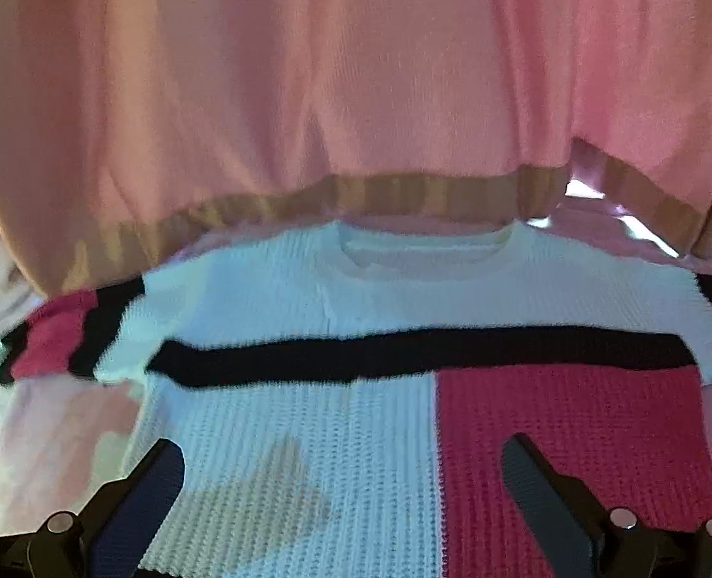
The distance between the lens and the knitted sweater @ [309, 419] is 10.3 inches.
The distance from the camera to the tan hem @ [340, 204] is 17.3 inches.
The depth gap between the surface at [512, 563] and the farther surface at [32, 373] is 5.6 inches.
